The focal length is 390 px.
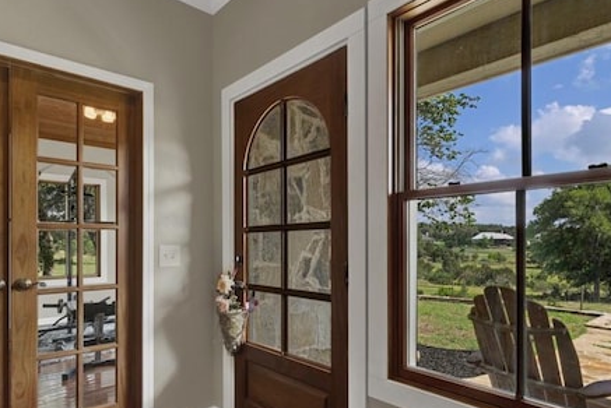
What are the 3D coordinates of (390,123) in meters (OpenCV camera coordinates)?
(0.35, -0.33, 1.65)

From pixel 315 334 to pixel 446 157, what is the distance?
1072mm

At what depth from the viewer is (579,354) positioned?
1.18 meters

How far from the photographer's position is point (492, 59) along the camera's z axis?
1468 millimetres

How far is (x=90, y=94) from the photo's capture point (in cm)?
233

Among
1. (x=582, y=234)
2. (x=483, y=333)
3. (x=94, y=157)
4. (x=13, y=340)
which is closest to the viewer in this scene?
(x=582, y=234)

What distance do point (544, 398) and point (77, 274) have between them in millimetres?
2305

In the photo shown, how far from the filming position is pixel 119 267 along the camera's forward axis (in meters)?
2.34

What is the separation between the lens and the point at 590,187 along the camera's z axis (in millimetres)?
1174

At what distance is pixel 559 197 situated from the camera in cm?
123

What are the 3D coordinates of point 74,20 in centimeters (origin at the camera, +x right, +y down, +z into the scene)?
(-128, -101, 222)

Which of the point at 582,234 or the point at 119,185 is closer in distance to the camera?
the point at 582,234

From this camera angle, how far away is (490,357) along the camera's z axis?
138 cm

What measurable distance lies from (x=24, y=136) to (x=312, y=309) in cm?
178

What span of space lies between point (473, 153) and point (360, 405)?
45.7 inches

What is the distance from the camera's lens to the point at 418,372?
1515 millimetres

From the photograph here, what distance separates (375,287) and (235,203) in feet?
3.94

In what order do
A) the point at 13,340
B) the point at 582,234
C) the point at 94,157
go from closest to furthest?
the point at 582,234, the point at 13,340, the point at 94,157

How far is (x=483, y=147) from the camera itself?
1465mm

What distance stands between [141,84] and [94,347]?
1608 mm

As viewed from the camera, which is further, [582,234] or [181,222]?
[181,222]

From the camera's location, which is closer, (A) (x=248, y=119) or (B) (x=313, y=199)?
(B) (x=313, y=199)

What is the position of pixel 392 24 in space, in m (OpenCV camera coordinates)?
(0.36, -0.74, 1.69)
